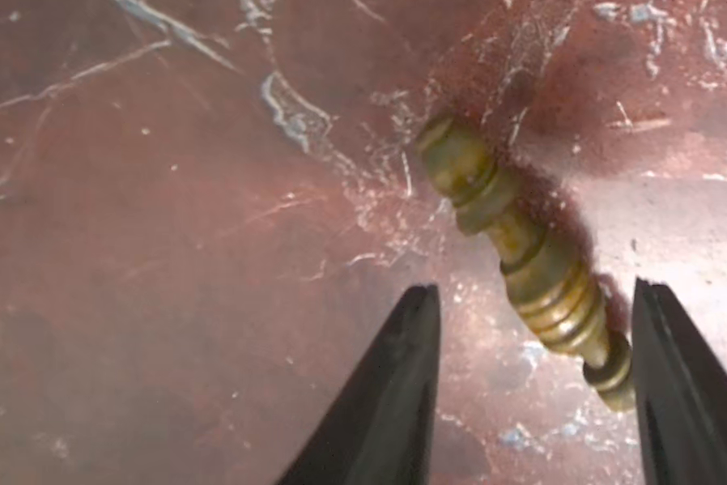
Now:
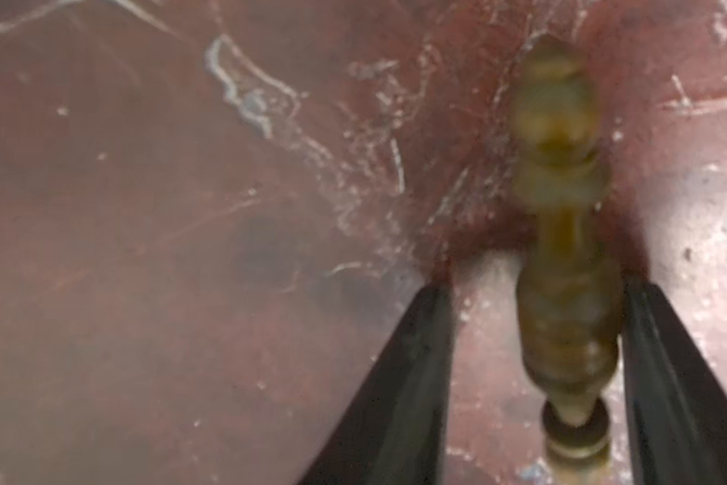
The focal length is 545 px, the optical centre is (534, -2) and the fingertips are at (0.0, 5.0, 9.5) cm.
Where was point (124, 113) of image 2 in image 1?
[194, 133]
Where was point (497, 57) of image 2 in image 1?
[484, 88]
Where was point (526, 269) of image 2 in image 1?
[501, 258]
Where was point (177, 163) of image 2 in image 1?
[233, 173]
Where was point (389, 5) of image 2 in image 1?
[403, 48]
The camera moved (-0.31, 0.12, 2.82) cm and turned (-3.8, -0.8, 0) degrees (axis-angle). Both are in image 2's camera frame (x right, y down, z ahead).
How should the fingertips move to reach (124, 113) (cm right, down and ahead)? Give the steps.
Match in image 1: (194, 133)
Lens distortion: small
Corrected for the turn = (194, 133) rotated by (3.8, 0.8, 0) degrees = (209, 94)
Parallax in x = 209 − 124 = 85 px
Pixels from centre = 209 − 534 = -325 px
Depth = (focal length × move right − pixels from centre × move ahead) ÷ parallax = (545 × (-0.31) − (-325) × 2.82) ÷ 85 = (-168.95 − (-916.5)) ÷ 85 = 747.55 ÷ 85 = 8.8 cm
Right of the camera ≈ -6.6 cm
Down from the camera ≈ 1.7 cm
Offset = (right, down, depth) − fingertips = (-6.6, 1.7, 8.8) − (0.0, 5.0, 9.5) = (-6.6, -3.3, -0.7) cm
Between the fingers? no
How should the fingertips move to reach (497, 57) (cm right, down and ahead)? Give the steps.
Match in image 1: (484, 88)
Lens distortion: small
Corrected for the turn = (484, 88) rotated by (3.8, 0.8, 0) degrees = (492, 51)
Parallax in y = 51 − 57 = -6 px, too small to triangulate
Depth by eye ≈ 8.6 cm
Right of the camera = (x − centre x) × depth ÷ focal length = (497 − 534) × 8.6 ÷ 545 = -0.6 cm
Down from the camera = (y − centre y) × depth ÷ focal length = (57 − (-2)) × 8.6 ÷ 545 = 0.9 cm
Offset = (right, down, depth) − fingertips = (-0.6, 0.9, 8.6) − (0.0, 5.0, 9.5) = (-0.6, -4.1, -0.9) cm
Between the fingers? no
